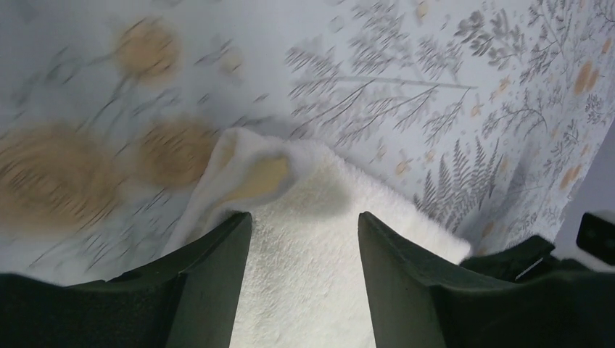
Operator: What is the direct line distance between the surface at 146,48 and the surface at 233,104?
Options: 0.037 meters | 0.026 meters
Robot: 0.037 meters
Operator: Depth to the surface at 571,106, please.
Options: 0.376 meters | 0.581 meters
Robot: 0.376 meters
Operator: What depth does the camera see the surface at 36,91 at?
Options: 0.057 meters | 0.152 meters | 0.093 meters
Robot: 0.093 meters
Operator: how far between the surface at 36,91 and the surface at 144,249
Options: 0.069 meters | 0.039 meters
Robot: 0.069 meters
